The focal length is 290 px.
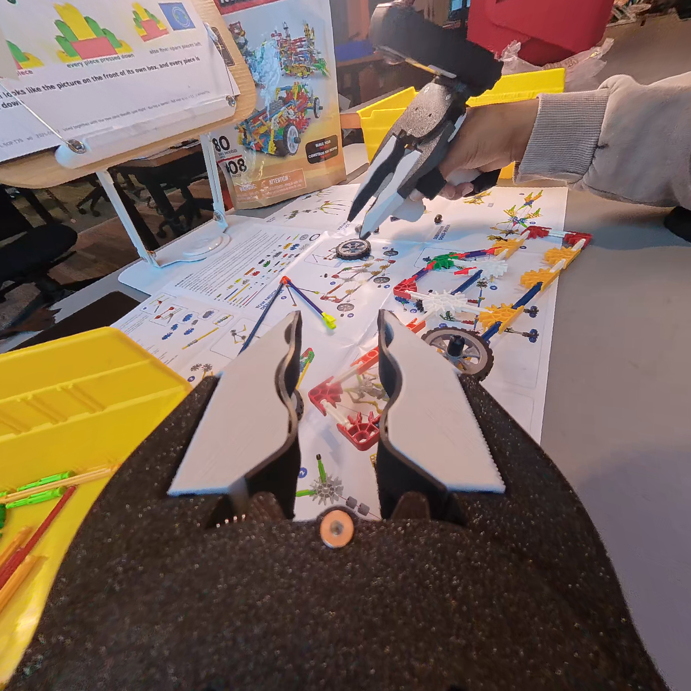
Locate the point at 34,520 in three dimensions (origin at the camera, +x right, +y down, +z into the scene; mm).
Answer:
(-206, 116, 192)

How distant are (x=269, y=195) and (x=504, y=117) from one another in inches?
15.47

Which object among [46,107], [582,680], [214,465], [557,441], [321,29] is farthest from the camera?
[321,29]

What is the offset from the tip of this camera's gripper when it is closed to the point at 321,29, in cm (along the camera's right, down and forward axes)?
(-3.5, -46.0, 28.3)

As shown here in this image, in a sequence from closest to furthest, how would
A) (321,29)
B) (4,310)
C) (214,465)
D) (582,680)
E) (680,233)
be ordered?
(582,680)
(214,465)
(680,233)
(321,29)
(4,310)

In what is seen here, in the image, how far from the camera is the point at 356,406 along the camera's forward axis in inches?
8.48

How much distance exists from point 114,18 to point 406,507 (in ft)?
1.63

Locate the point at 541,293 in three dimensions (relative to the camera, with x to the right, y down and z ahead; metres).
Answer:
(0.182, -0.048, 0.269)

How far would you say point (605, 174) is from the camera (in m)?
0.29

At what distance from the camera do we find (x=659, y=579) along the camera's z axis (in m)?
0.13

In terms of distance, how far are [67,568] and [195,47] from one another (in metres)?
0.51

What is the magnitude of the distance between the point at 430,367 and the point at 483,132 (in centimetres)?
31.0

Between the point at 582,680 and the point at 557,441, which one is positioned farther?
the point at 557,441

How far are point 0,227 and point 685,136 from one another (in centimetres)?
250.2

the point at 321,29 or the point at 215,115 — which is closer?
the point at 215,115

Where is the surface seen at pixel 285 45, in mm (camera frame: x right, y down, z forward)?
(-91, -451, 436)

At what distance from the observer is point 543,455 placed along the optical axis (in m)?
0.07

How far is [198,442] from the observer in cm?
7.2

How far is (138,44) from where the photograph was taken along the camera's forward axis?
12.10 inches

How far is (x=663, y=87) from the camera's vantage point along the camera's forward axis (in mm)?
248

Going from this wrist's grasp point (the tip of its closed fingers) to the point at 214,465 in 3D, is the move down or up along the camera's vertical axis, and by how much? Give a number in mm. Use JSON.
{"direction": "down", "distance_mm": 42}

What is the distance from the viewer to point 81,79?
277 mm

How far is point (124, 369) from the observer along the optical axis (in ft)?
0.56

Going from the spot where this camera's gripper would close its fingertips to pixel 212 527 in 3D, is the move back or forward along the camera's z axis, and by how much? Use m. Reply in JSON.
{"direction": "back", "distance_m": 0.097}

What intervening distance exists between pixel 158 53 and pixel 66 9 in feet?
0.24

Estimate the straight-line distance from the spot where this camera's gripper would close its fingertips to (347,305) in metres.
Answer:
0.15

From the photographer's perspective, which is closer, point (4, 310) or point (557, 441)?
point (557, 441)
